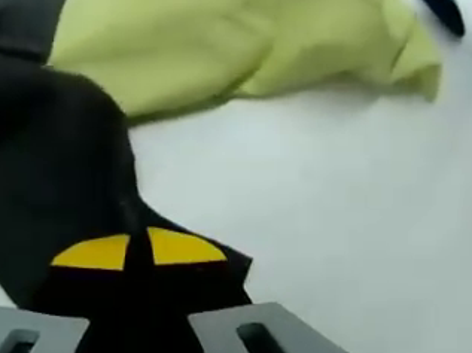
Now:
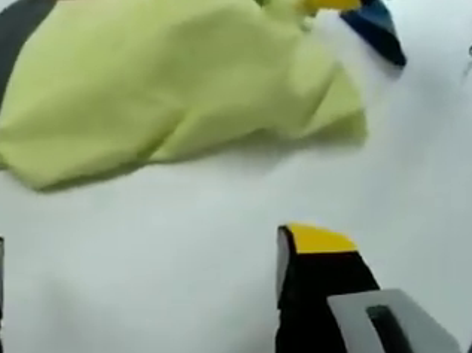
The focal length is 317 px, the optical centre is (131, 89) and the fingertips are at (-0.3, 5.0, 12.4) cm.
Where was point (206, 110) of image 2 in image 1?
[294, 46]
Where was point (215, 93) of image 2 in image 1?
[304, 28]
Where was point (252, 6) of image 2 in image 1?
out of view
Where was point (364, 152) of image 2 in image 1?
[436, 109]
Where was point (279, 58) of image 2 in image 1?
out of view
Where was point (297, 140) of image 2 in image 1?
[381, 87]
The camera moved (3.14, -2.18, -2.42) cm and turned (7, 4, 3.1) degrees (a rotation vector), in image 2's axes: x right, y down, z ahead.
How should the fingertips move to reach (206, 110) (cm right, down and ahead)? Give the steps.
Match in image 1: (294, 46)
Lens distortion: too large to triangulate
Depth ≈ 17.4 cm
Right of the camera = (x − centre x) × depth ÷ focal length = (206 − 131) × 17.4 ÷ 317 = 4.1 cm
Down from the camera = (y − centre y) × depth ÷ focal length = (110 − 89) × 17.4 ÷ 317 = 1.2 cm
Offset = (right, down, depth) − fingertips = (4.1, 1.2, 17.4) − (-0.3, 5.0, 12.4) = (4.4, -3.8, 5.0) cm
Would closing now pinch that exact spot? no
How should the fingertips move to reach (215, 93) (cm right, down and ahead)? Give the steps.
Match in image 1: (304, 28)
Lens distortion: too large to triangulate
Depth ≈ 17.4 cm
Right of the camera = (x − centre x) × depth ÷ focal length = (215 − 131) × 17.4 ÷ 317 = 4.6 cm
Down from the camera = (y − centre y) × depth ÷ focal length = (93 − 89) × 17.4 ÷ 317 = 0.2 cm
Offset = (right, down, depth) − fingertips = (4.6, 0.2, 17.4) − (-0.3, 5.0, 12.4) = (4.9, -4.8, 5.0) cm
Would closing now pinch that exact spot? no
